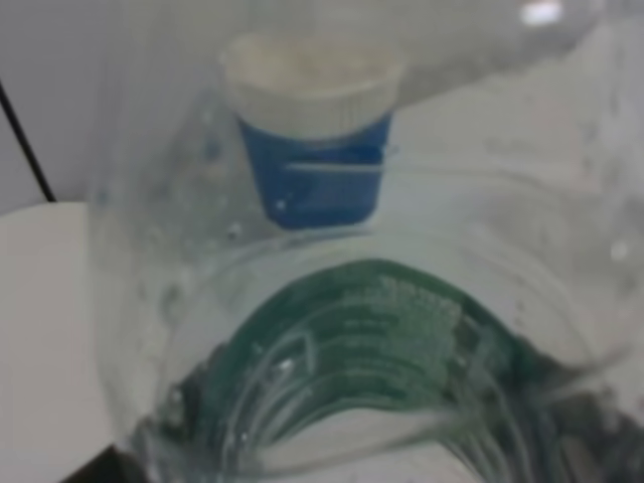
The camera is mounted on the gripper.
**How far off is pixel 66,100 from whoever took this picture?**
28.5 cm.

